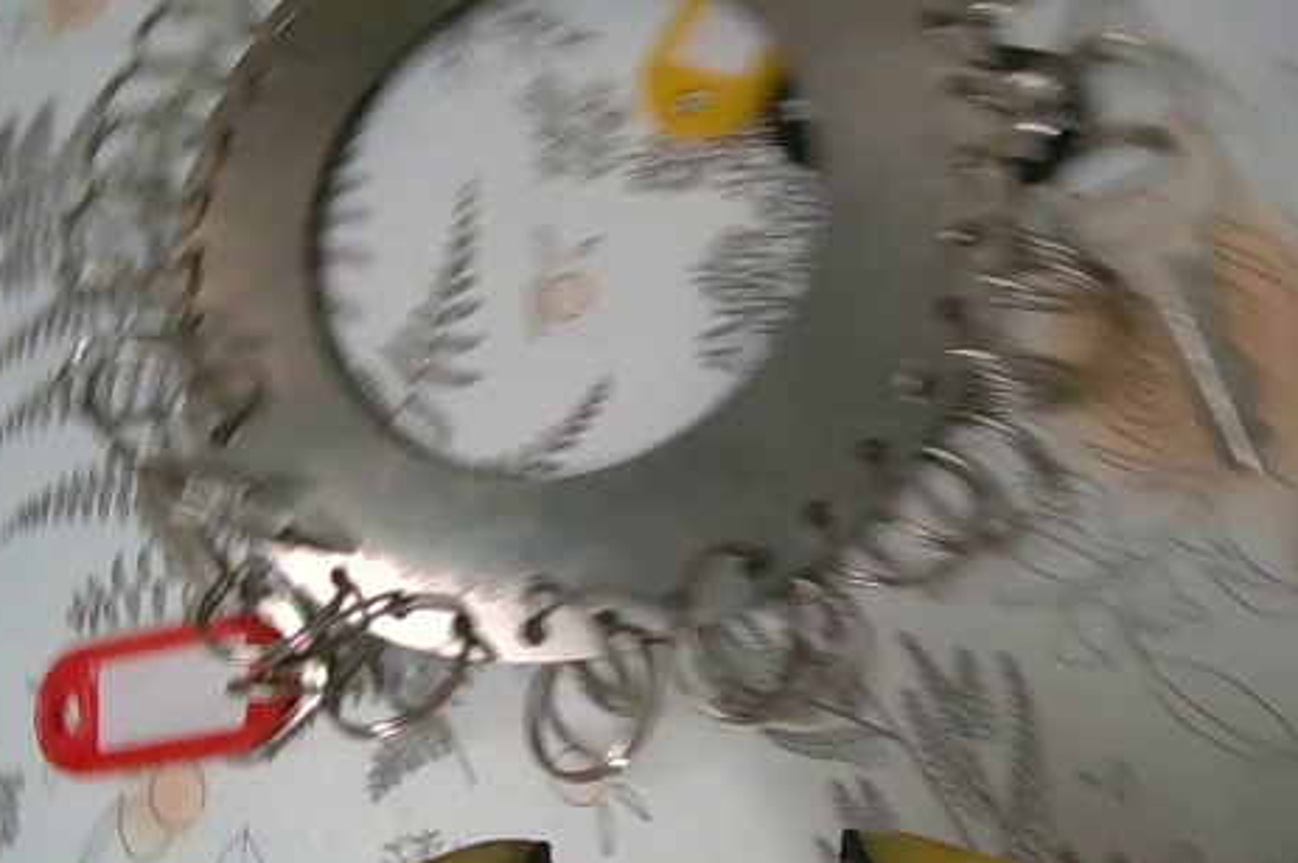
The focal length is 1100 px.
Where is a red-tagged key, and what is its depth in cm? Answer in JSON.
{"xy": [130, 701], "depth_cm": 17.7}
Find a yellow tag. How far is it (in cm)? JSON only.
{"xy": [710, 79], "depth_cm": 17.3}
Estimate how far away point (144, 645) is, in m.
0.178
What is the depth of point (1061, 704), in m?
0.144
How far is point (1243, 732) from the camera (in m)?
0.138
